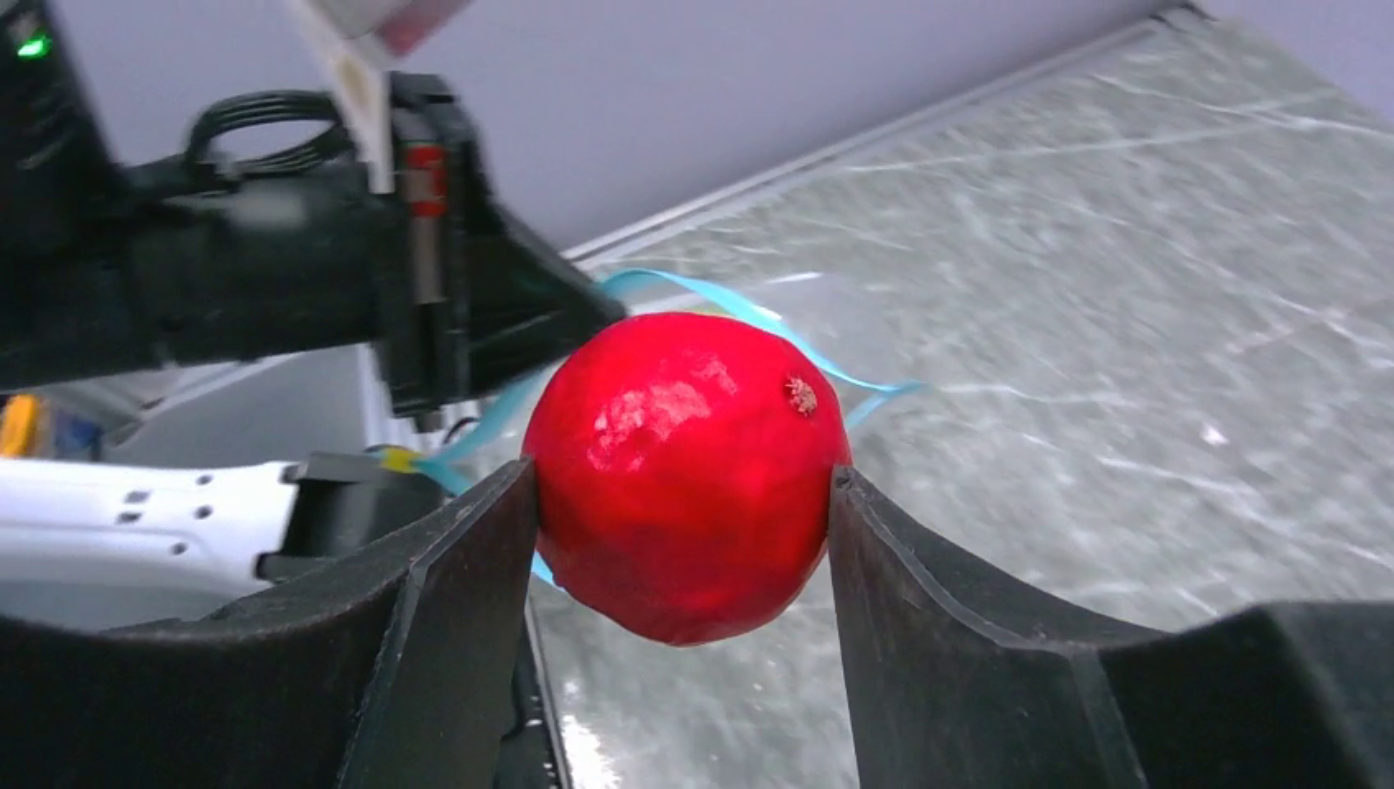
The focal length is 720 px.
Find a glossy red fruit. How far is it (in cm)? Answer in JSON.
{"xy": [683, 479], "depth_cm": 12.8}
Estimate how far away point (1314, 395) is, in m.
0.435
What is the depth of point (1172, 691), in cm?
4.2
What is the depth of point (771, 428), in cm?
13.4
